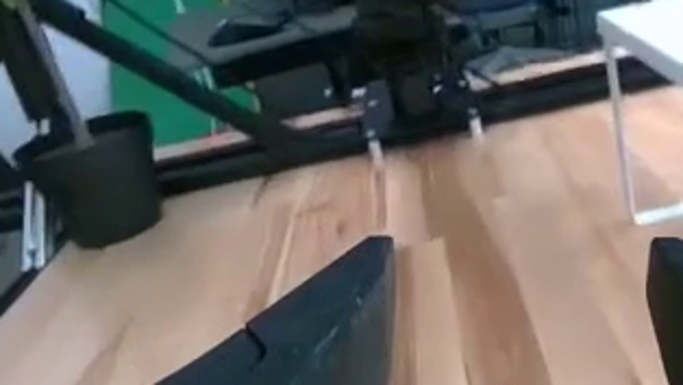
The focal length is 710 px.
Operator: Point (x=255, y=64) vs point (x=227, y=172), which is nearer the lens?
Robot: point (x=227, y=172)
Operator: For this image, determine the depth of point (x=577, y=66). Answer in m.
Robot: 0.830
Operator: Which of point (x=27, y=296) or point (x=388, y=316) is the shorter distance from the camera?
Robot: point (x=388, y=316)
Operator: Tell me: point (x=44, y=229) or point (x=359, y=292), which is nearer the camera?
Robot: point (x=359, y=292)
